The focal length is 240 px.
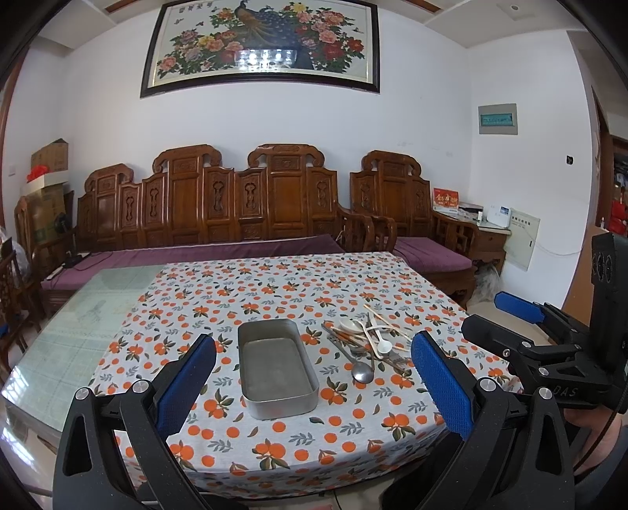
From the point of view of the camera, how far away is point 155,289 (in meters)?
0.69

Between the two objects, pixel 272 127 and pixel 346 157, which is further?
pixel 346 157

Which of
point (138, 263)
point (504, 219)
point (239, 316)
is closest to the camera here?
point (239, 316)

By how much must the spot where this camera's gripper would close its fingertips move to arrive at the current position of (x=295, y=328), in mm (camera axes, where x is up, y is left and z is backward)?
(-95, 37, -362)

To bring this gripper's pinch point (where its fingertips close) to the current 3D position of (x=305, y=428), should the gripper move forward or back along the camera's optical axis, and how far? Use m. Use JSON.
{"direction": "forward", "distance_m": 0.187}

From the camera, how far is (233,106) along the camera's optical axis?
1.33m

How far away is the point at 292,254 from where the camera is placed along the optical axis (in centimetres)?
136.1

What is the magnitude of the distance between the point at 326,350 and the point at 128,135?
195.1 cm

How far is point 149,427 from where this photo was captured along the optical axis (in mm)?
49

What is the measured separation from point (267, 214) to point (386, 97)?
1.32 meters

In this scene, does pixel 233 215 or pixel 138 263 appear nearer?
pixel 138 263

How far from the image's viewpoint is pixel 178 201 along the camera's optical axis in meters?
1.41

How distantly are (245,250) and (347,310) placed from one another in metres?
0.91

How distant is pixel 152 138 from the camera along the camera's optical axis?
1.26m

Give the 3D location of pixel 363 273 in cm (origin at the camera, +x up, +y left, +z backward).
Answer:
(-2.4, -18.0, -86.2)

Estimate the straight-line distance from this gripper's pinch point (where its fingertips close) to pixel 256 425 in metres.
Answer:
0.30

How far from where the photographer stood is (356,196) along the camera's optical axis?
1665mm

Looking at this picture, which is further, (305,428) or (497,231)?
(497,231)

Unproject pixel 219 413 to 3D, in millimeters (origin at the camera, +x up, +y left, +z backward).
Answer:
(-243, 156, -325)

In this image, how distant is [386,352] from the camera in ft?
1.54

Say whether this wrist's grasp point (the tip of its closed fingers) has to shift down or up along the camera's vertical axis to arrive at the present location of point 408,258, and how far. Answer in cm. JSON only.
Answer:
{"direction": "up", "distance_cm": 7.9}

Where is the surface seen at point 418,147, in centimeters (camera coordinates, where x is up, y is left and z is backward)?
(98.6, -86.7, -167.9)

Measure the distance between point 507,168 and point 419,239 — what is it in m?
1.08

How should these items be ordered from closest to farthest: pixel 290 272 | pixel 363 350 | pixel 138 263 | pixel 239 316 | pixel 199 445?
1. pixel 199 445
2. pixel 363 350
3. pixel 239 316
4. pixel 290 272
5. pixel 138 263

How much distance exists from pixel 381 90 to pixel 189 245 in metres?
1.82

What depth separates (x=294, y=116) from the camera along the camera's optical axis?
1442 mm

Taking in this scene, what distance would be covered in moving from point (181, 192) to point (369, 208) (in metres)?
1.33
